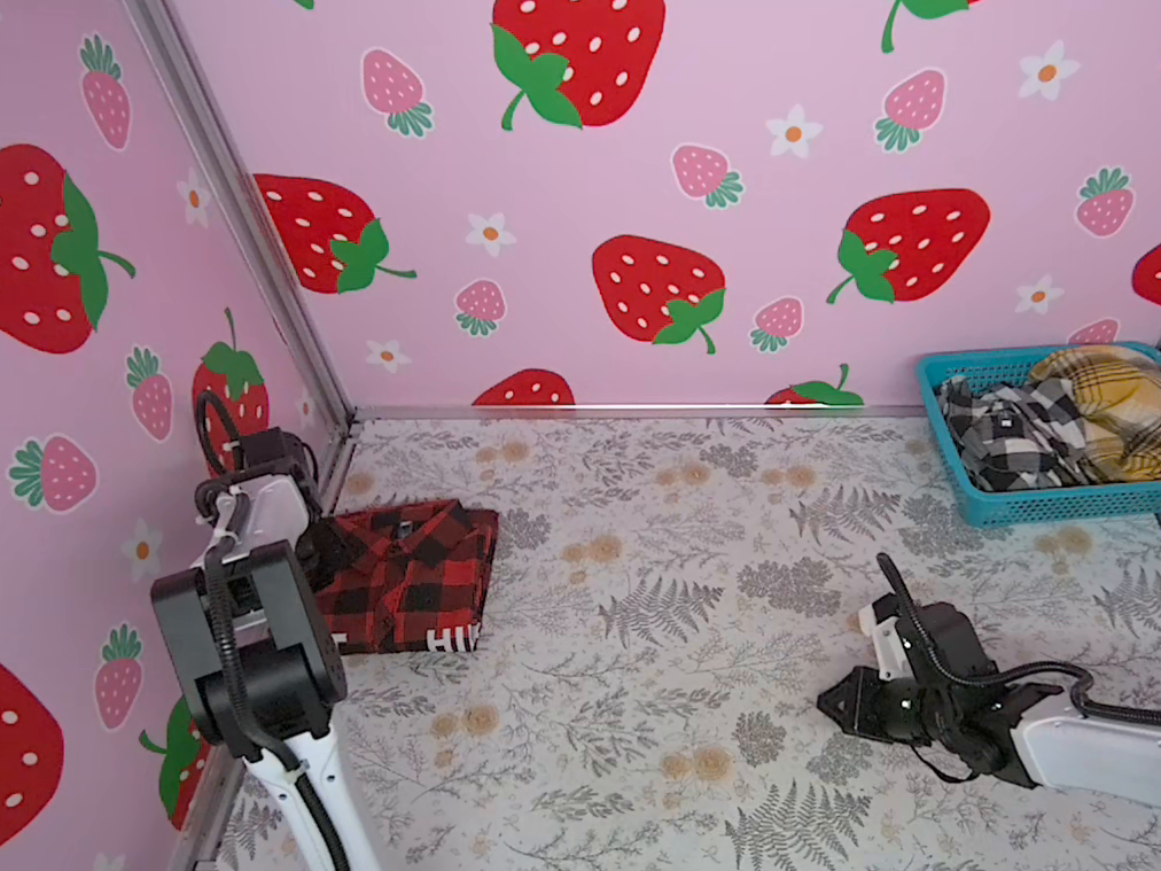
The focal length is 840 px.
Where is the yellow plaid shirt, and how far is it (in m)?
(1132, 420), 1.086 m
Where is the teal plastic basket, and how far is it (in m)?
(1051, 432), 1.090 m
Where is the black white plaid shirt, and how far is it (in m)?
(1008, 437), 1.064 m
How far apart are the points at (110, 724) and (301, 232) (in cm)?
59.5
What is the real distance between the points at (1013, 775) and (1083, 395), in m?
0.622
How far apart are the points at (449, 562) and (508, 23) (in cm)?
59.9
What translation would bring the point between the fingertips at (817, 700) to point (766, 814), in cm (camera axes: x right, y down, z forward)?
-5.8, 10.8, -4.1
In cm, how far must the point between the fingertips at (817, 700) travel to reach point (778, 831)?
14.0
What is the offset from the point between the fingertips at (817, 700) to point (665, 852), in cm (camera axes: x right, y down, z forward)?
-16.2, 13.6, -6.6
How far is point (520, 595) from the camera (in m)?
1.043
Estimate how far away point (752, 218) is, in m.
1.037
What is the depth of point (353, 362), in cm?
119.4
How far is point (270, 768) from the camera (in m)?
0.593
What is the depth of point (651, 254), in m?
1.081
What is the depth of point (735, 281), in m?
1.105
